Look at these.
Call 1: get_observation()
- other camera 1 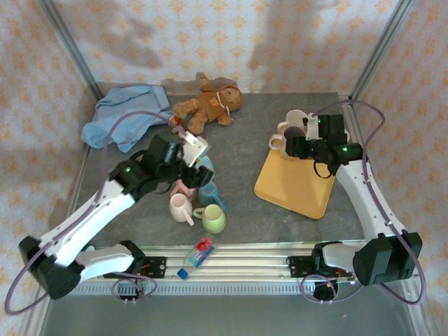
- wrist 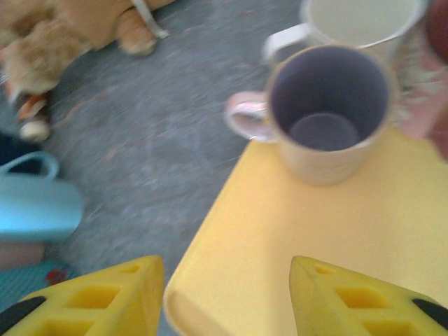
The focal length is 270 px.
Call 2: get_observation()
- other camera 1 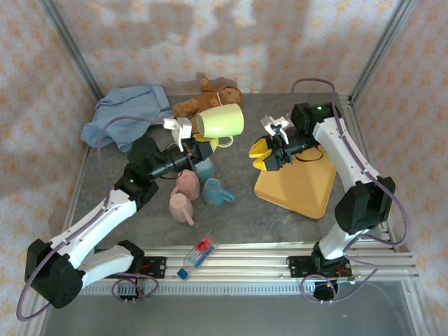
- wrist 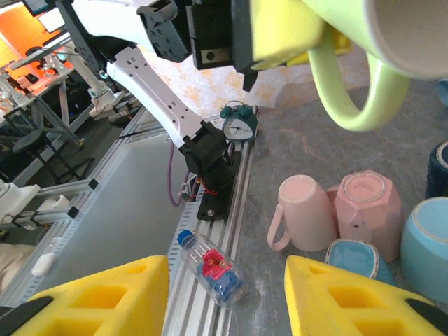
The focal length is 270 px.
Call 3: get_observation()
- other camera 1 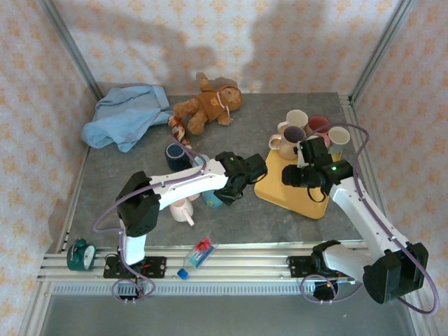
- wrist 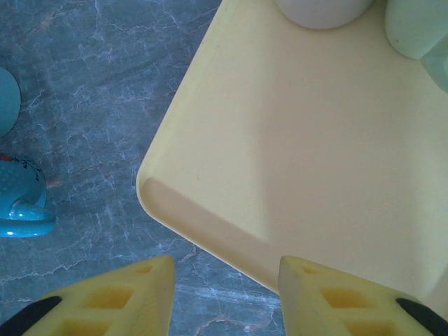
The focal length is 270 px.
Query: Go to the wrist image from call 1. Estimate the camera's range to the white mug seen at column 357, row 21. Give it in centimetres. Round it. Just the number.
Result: 22
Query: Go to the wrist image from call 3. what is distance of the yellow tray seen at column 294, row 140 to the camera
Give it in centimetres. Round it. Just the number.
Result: 23
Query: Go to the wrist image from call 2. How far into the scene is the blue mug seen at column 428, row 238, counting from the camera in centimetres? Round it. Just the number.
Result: 27
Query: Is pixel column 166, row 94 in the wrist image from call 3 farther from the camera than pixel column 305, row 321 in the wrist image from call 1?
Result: Yes.
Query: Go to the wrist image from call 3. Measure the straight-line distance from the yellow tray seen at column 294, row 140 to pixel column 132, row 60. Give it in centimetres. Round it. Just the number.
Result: 17
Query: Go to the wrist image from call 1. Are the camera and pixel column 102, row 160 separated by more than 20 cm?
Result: Yes.
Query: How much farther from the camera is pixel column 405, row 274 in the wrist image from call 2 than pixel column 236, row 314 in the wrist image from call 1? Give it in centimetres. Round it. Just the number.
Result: 5
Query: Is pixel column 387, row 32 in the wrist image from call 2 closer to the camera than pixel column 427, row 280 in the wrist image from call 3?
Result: Yes.
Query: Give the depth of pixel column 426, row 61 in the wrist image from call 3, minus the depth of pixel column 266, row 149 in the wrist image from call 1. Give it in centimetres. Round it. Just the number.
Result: -12
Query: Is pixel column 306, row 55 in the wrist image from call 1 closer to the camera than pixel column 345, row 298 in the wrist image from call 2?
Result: No.
